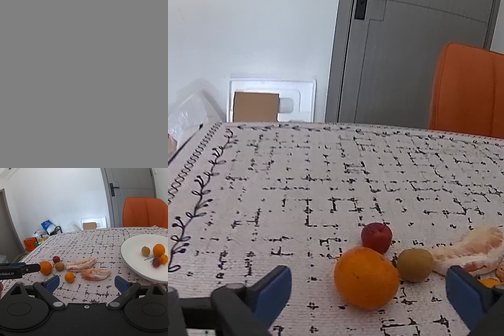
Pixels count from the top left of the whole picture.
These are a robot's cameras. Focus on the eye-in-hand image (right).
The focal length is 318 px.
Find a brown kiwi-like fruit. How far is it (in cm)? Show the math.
Position in the image: (414, 265)
Opposite edges: (415, 248), (415, 283)
Size in pixels = 283 - 248 = 35 px
True size ≈ 2.6 cm
Distance from the camera = focal length * true size / size in pixels = 318 * 2.6 / 35 = 23.6 cm
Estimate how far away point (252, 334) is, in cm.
6.8
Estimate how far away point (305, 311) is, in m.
0.190
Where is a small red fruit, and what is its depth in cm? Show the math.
Position in the image: (376, 237)
Opposite edges: (362, 229), (391, 242)
Size in pixels = sqrt((391 - 362)^2 + (242 - 229)^2) = 32 px
True size ≈ 2.4 cm
Distance from the camera = focal length * true size / size in pixels = 318 * 2.4 / 32 = 23.8 cm
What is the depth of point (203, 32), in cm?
130.7
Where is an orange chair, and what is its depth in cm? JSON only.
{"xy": [494, 99], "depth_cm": 81.8}
